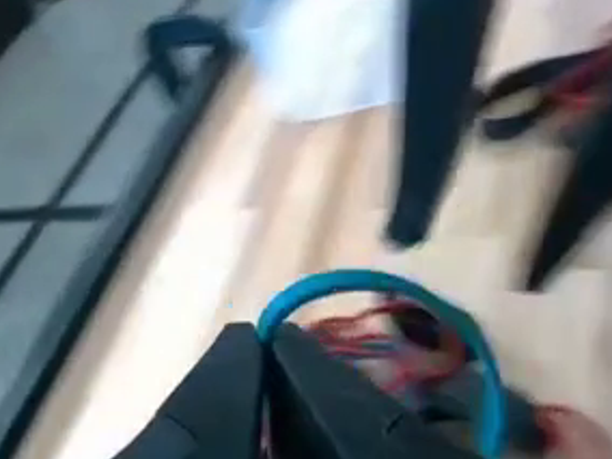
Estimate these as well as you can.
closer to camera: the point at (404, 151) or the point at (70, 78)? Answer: The point at (404, 151)
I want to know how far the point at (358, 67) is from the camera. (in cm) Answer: About 47.4 centimeters
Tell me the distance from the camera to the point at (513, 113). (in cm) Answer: About 42.5 centimeters
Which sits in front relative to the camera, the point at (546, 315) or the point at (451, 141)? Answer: The point at (451, 141)
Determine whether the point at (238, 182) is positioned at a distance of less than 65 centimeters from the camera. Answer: Yes
